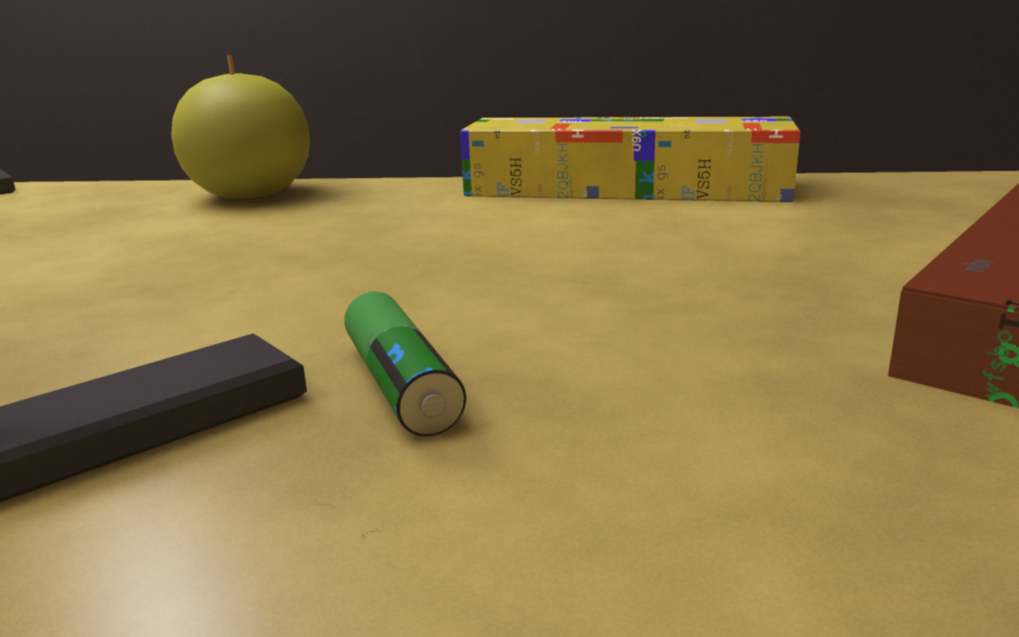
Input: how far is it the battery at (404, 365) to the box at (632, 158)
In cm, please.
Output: 25.9cm
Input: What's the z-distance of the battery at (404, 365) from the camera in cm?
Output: 20.3cm
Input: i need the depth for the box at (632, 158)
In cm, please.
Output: 42.4cm
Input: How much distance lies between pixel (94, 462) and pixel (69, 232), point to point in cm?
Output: 26.2cm
